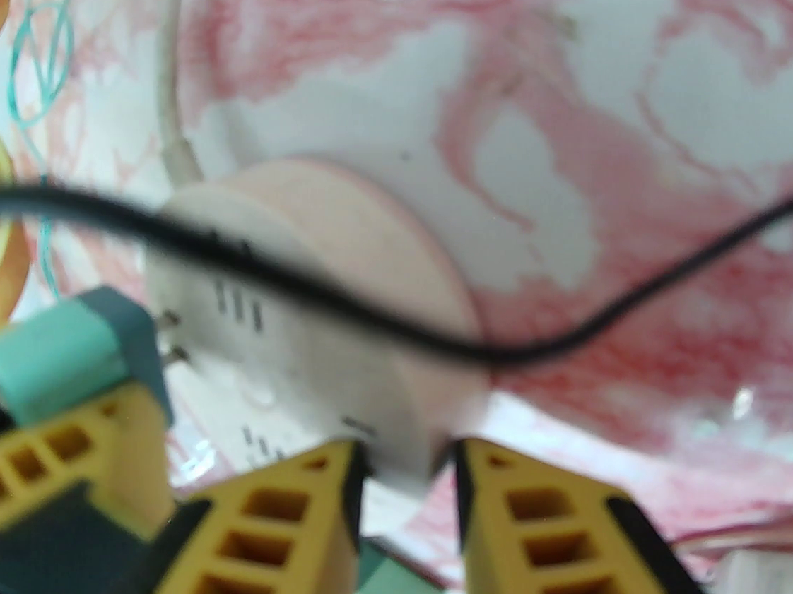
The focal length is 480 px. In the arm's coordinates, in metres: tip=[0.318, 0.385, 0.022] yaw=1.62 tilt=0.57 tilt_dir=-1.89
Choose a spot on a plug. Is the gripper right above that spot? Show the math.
Plug: at (49, 354)
Going straight down, the gripper lands at: (420, 464)
Offset right in the picture ≈ -0.064 m
Offset up in the picture ≈ 0.025 m
Picture right, in the arm's axes = (cos(yaw), sin(yaw)) = (cos(1.62), sin(1.62)) = (-0.049, 0.999)
Picture up, in the arm's axes = (-sin(yaw), cos(yaw)) = (-0.999, -0.049)
Move = offset right × picture right + offset up × picture up = -0.064 × (-0.049, 0.999) + 0.025 × (-0.999, -0.049) = (-0.022, -0.065) m
New position = tip + move = (0.318, 0.385) + (-0.022, -0.065) = (0.296, 0.320) m
Distance to move = √((-0.022)² + (-0.065)²) = 0.069 m
Lined up (within 0.02 m)? 0.069 ≥ 0.02, so no
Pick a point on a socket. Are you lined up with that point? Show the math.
Socket: at (382, 255)
Going straight down, the gripper lands at: (420, 464)
Offset right in the picture ≈ -0.012 m
Offset up in the picture ≈ 0.043 m
Picture right, in the arm's axes = (cos(yaw), sin(yaw)) = (cos(1.62), sin(1.62)) = (-0.049, 0.999)
Picture up, in the arm's axes = (-sin(yaw), cos(yaw)) = (-0.999, -0.049)
Move = offset right × picture right + offset up × picture up = -0.012 × (-0.049, 0.999) + 0.043 × (-0.999, -0.049) = (-0.042, -0.014) m
New position = tip + move = (0.318, 0.385) + (-0.042, -0.014) = (0.276, 0.371) m
Distance to move = √((-0.042)² + (-0.014)²) = 0.044 m
Lined up (within 0.02 m)? 0.044 ≥ 0.02, so no
